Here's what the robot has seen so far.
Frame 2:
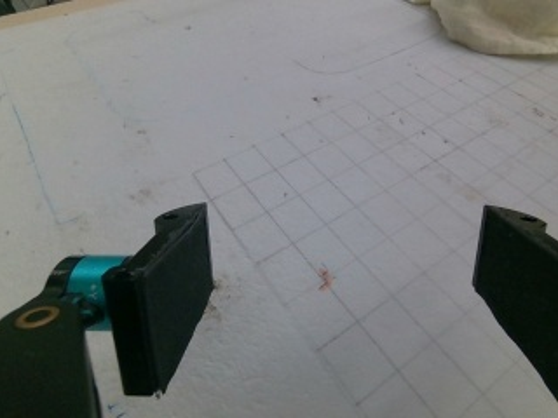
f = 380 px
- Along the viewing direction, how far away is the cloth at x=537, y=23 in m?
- It's 0.278m away.
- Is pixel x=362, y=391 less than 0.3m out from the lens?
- yes
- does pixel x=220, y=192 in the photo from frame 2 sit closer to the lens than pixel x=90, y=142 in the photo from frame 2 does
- yes
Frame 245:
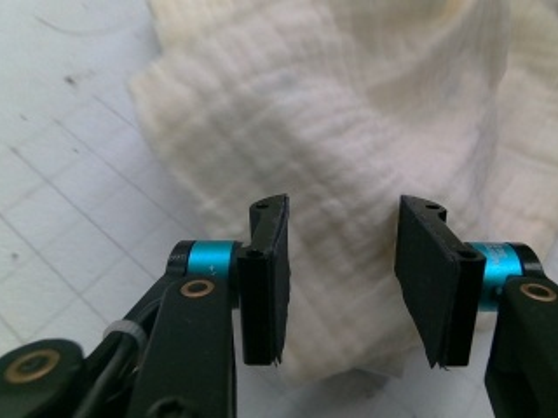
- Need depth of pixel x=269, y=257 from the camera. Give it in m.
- Looks like 0.072m.
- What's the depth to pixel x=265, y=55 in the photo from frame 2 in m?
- The camera is 0.299m from pixel x=265, y=55 in the photo from frame 2.
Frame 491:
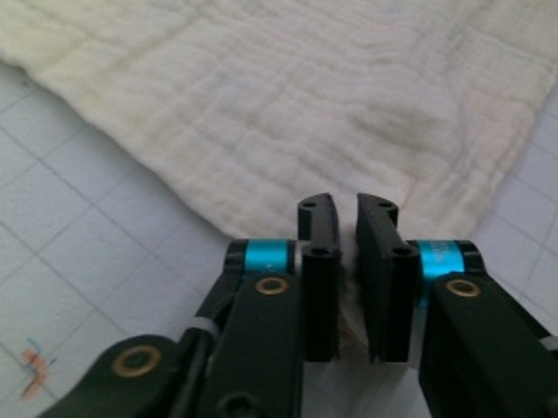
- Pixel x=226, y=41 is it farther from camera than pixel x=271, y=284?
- yes
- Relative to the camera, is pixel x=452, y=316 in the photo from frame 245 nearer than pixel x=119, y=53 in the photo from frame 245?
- yes
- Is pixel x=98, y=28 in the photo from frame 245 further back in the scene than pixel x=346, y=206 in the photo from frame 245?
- yes
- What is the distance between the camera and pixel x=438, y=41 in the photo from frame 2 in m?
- That's 0.304m.
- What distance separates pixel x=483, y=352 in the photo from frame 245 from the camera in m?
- Somewhere near 0.117m.
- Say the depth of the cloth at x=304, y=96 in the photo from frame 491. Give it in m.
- Approximately 0.143m.
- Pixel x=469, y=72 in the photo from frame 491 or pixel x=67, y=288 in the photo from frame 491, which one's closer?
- Pixel x=67, y=288 in the photo from frame 491, I think.
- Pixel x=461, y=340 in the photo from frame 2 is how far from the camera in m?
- I'd estimate 0.147m.
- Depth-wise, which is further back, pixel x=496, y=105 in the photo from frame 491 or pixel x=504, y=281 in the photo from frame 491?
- My answer is pixel x=496, y=105 in the photo from frame 491.
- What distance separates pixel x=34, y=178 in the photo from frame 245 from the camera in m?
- That's 0.156m.
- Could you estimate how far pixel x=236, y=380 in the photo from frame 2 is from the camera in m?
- Somewhere near 0.144m.
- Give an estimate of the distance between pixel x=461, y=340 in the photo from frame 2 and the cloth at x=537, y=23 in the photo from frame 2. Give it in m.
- About 0.270m apart.
